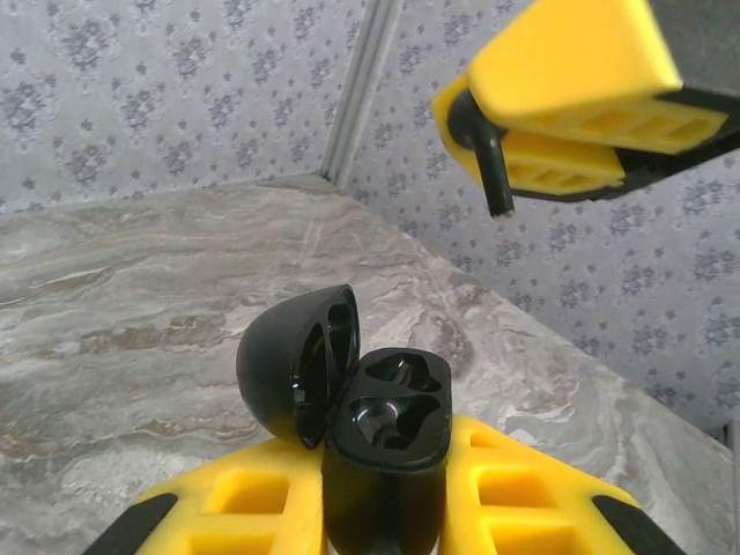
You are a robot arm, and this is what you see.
[INFO] distance from the black charging case at pixel x=390, y=429 to the surface at x=264, y=258: 48 cm
[INFO] nearer to lens (the surface at x=363, y=313 / the surface at x=561, y=76): The surface at x=561, y=76
[INFO] camera range to the surface at x=264, y=258: 54 cm
[INFO] estimated depth of the black charging case at pixel x=390, y=429: 8 cm
[INFO] distant one of the surface at x=368, y=100, the surface at x=513, y=142: The surface at x=368, y=100
